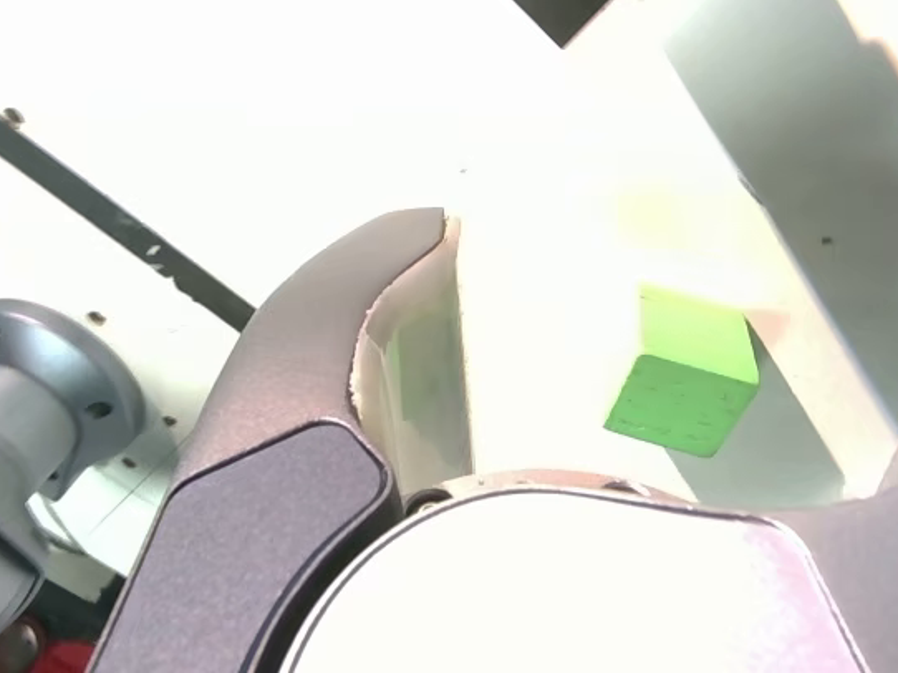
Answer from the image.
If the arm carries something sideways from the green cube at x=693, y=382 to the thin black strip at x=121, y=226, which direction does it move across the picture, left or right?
left

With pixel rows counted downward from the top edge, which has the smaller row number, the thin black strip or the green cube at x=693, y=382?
the thin black strip

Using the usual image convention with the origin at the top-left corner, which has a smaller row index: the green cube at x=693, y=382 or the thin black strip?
the thin black strip

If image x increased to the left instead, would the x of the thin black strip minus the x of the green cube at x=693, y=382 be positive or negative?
positive

